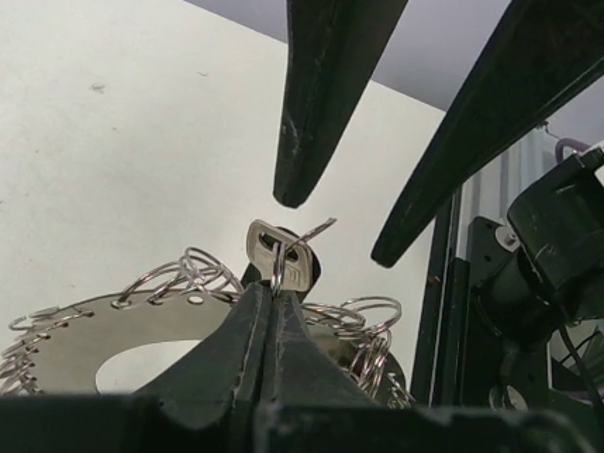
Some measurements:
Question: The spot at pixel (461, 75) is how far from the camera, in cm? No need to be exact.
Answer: 63

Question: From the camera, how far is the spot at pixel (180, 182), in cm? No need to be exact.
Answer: 44

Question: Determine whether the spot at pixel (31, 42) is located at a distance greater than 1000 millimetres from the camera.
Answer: No

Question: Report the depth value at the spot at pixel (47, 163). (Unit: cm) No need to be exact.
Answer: 41

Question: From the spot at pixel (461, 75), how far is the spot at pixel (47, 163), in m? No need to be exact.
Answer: 0.45

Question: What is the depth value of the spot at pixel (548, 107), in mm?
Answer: 91

